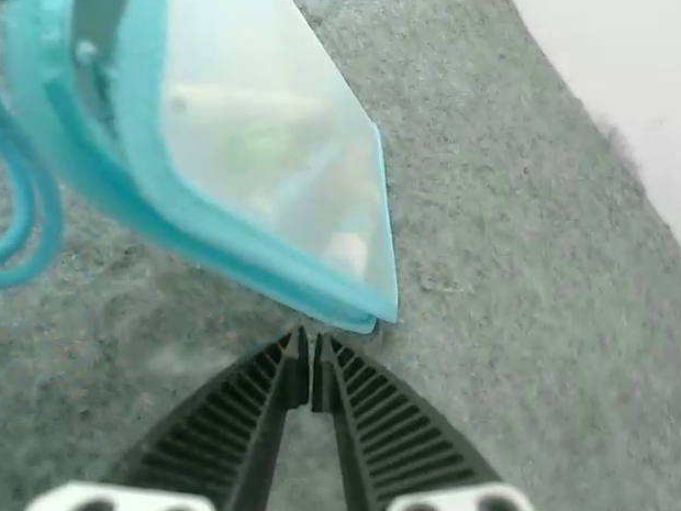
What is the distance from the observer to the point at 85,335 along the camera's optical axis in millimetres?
215

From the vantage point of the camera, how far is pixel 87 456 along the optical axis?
200 mm

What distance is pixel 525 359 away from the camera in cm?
27.9

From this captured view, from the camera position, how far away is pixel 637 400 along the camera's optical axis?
0.295 meters

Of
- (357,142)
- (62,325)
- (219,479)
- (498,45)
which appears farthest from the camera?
(498,45)

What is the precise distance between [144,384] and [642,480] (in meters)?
0.271

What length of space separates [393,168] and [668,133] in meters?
0.201

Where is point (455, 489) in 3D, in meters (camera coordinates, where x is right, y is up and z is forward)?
(0.018, -0.038, 0.079)

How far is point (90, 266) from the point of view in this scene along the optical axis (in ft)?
0.741

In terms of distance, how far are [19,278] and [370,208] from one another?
0.542 feet

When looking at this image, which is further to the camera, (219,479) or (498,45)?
(498,45)

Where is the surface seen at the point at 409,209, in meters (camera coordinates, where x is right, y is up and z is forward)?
(0.041, 0.027, 0.291)

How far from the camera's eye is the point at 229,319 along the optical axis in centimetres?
23.6

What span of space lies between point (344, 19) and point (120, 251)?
0.209 metres

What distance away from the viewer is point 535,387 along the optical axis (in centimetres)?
27.5

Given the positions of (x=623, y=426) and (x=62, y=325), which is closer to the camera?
(x=62, y=325)

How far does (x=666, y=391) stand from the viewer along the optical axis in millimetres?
304

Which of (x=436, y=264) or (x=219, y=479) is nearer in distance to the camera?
(x=219, y=479)

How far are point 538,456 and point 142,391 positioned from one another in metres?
0.201

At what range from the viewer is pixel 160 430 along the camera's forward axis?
0.091 metres

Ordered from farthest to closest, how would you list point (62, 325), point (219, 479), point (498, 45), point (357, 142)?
point (498, 45), point (357, 142), point (62, 325), point (219, 479)

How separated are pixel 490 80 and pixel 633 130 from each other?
11.0 centimetres

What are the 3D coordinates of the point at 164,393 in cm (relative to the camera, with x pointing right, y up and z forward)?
(-7.6, -6.0, 21.7)
